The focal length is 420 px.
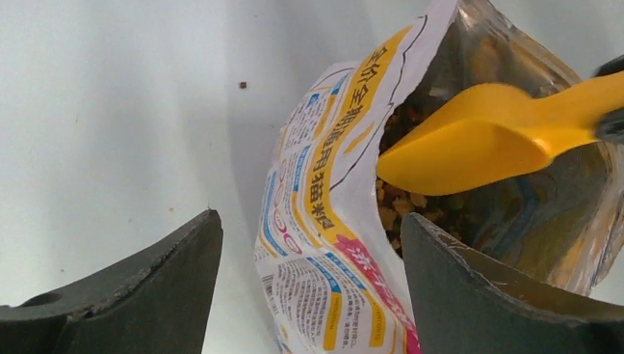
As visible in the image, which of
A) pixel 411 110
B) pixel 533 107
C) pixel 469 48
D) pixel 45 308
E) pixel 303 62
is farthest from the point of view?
pixel 303 62

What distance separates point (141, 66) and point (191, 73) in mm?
59

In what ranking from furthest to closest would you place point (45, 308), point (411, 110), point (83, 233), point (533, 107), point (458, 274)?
1. point (83, 233)
2. point (411, 110)
3. point (533, 107)
4. point (458, 274)
5. point (45, 308)

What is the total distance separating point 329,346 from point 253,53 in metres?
0.377

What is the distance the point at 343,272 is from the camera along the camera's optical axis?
25.0 cm

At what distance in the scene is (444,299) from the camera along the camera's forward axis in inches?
4.03

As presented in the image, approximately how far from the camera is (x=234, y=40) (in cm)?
52.2

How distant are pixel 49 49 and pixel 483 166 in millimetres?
497

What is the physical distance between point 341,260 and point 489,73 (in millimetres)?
152

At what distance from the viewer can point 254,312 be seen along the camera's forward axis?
0.443 m

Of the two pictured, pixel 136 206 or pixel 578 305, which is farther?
pixel 136 206

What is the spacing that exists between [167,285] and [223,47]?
1.525 feet

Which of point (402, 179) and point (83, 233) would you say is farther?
point (83, 233)

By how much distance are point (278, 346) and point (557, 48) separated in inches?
22.16

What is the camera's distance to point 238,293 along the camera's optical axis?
0.445 m

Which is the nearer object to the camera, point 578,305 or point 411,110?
point 578,305

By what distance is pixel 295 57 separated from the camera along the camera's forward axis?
1.732 feet

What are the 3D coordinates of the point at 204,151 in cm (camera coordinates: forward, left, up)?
(47.9, 12.4, 2.9)

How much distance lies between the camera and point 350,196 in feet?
0.626

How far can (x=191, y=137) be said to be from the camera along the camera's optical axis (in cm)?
48.1

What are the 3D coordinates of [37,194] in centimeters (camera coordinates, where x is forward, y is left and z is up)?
(44.0, 29.4, -1.8)

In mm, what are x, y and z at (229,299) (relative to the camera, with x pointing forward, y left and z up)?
(442, 88, -130)

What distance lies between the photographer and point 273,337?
1.394ft
